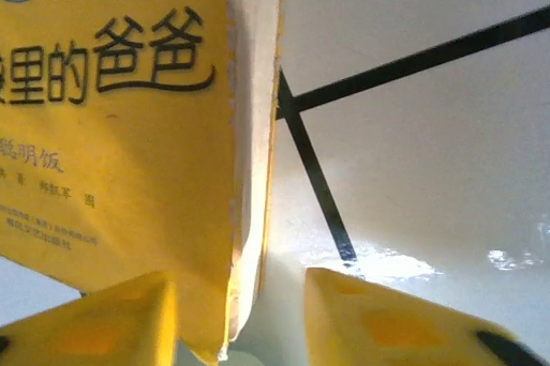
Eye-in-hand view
Question: Relative to my gripper, is the book near (82, 62) on the left or the right?
a. left b. right
Answer: a

Question: Estimate the camera's range to the book near (82, 62).
a. 5.7 inches b. 3.7 inches c. 13.3 inches d. 8.7 inches
Answer: b

